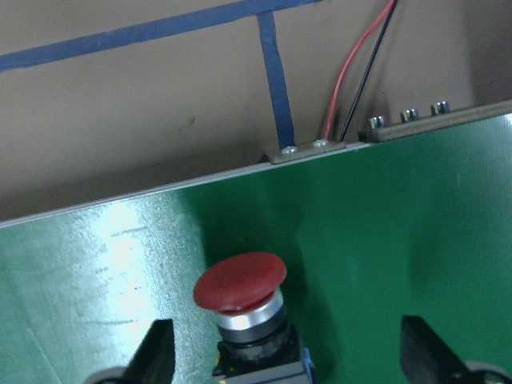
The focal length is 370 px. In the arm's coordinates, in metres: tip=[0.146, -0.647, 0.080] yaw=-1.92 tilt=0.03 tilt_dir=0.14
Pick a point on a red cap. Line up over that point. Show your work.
Red cap: pixel (241, 282)
Spot straight below the gripper: (284, 325)
Error right in the picture ≈ -0.017 m
Error up in the picture ≈ 0.024 m
Picture right, in the arm's axes = (cos(yaw), sin(yaw)) = (cos(-1.92), sin(-1.92)) = (-0.342, -0.940)
Picture up, in the arm's axes = (-sin(yaw), cos(yaw)) = (0.940, -0.342)
Move = error right * picture right + error up * picture up = -0.017 * (-0.342, -0.940) + 0.024 * (0.940, -0.342) = (0.028, 0.008) m
Target = tip + move = (0.146, -0.647) + (0.028, 0.008) = (0.174, -0.639) m
Length of the move = sqrt(0.028^2 + 0.008^2) = 0.029 m
Lined up to begin with (within 0.02 m)? 0.029 >= 0.02, so no
